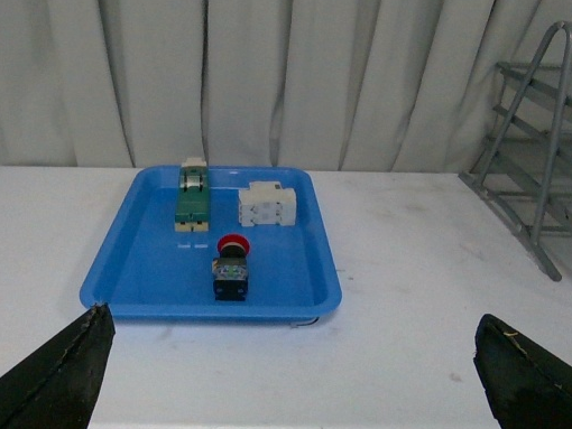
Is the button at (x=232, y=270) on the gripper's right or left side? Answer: Left.
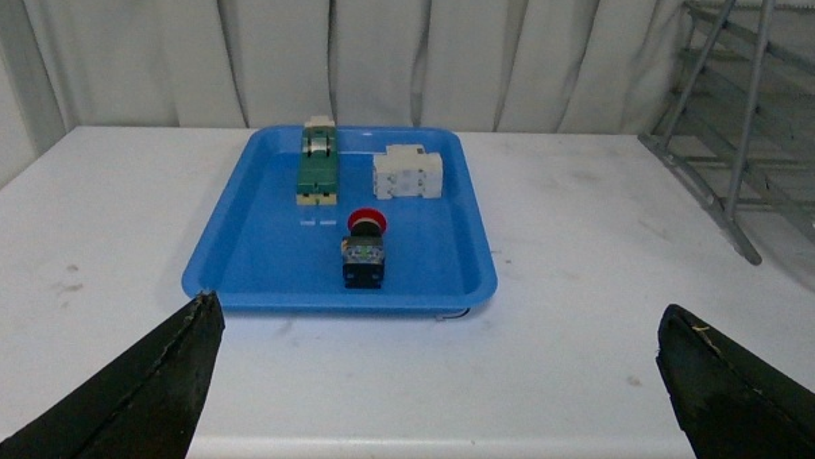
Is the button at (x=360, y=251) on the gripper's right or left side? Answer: Left.
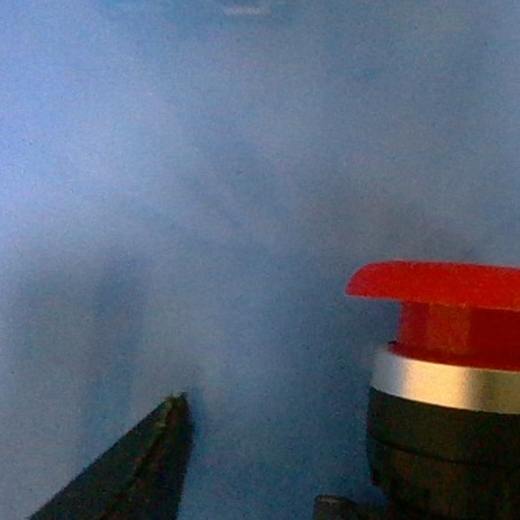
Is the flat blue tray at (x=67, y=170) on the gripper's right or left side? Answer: Left.
